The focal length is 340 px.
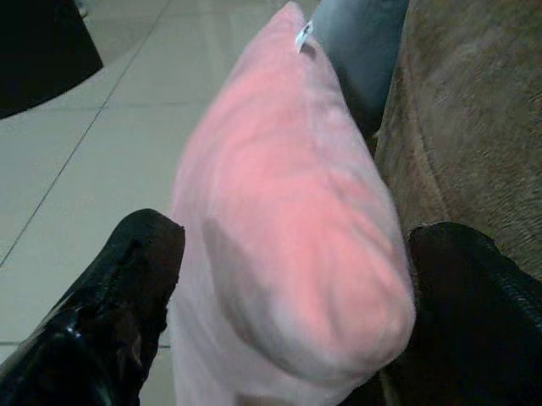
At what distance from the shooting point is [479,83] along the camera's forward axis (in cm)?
12.2

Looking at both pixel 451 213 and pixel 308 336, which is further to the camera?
pixel 451 213

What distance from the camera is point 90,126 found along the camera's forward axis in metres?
0.83

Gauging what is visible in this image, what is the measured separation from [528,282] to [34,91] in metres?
1.10

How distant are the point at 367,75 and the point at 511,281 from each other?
0.33m

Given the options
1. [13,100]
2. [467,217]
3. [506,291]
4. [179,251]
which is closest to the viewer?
[506,291]

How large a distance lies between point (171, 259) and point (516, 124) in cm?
10.9

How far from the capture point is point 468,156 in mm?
121

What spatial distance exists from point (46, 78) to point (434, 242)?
1.08m

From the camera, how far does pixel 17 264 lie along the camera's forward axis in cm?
58.8

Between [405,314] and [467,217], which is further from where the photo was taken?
[467,217]

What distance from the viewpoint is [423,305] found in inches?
3.36

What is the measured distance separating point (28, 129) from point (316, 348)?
1.00 m

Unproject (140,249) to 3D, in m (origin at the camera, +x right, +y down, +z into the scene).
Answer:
(-0.029, 0.011, 0.076)

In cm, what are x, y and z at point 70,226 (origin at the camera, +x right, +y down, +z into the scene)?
(-37.3, 4.9, 63.4)

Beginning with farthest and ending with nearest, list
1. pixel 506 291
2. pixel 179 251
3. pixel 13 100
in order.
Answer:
pixel 13 100 → pixel 179 251 → pixel 506 291

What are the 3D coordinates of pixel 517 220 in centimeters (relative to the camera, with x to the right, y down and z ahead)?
(7.2, 0.6, 10.1)

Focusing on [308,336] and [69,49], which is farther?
[69,49]

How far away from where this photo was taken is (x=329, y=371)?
0.08 metres

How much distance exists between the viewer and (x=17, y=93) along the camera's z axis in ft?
2.87

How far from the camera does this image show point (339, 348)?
78 millimetres

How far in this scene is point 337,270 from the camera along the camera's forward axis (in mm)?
83

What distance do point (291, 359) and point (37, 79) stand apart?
1.07 m
